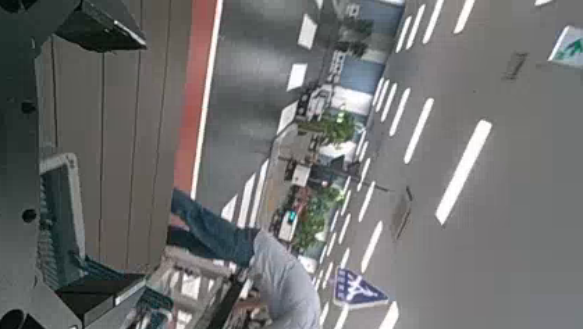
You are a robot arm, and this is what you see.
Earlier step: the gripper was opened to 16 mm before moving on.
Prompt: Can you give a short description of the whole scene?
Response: The view is turned on its side and shows a wide paved road with white markings, with greenery and vehicles in the background. A person in a pale grey top and blue trousers is near the bottom, next to a brown planked surface. Dark equipment parts and a grey-blue plastic item sit along the left edge, and a blue and white sign is near the bottom.

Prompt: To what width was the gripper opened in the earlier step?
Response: 16 mm

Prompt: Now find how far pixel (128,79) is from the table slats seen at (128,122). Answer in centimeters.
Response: 8.3 cm.

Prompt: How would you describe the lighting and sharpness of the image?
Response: Daylight, with soft, slightly blurry detail

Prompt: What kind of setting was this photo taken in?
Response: Outdoors, beside a city street

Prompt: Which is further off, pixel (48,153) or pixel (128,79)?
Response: Pixel (128,79).

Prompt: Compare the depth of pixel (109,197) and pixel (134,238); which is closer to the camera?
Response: Pixel (109,197).

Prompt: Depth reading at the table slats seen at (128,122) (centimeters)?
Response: 57.3 cm.

